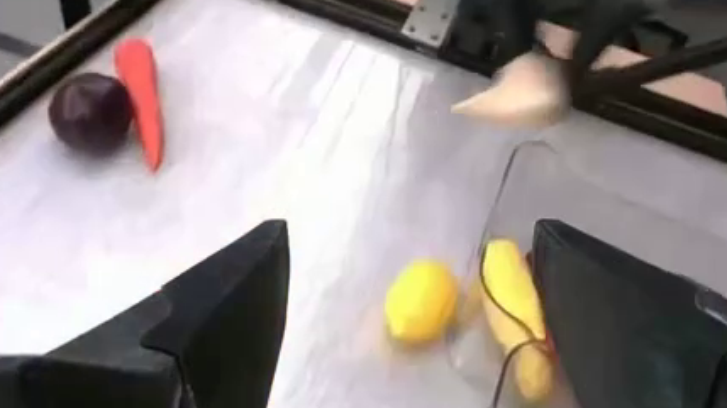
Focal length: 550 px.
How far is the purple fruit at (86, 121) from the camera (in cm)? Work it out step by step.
Physical span ≈ 6.5 cm
Edges: (78, 149), (102, 75)
Span in pixels = sqrt((102 - 78)^2 + (149 - 75)^2) = 78 px
Distance from the camera = focal length * physical span / span in pixels = 550 * 6.5 / 78 = 45.8 cm
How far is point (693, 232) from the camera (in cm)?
55.9
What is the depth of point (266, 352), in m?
0.09
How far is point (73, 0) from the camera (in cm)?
61.8
